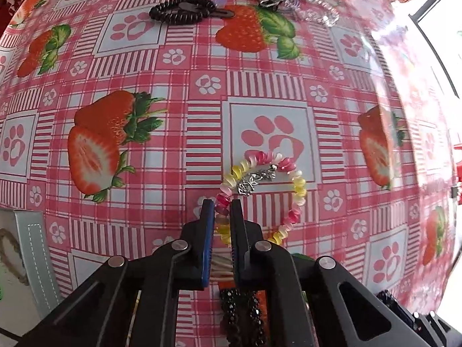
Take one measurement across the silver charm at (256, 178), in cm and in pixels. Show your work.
Real span ≈ 3.4 cm
Edge pixels: (237, 191), (276, 166)
Apparent span = sqrt((276 - 237)^2 + (191 - 166)^2) = 46 px
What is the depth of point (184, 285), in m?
0.06
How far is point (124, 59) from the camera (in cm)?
15.5
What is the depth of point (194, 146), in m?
0.14
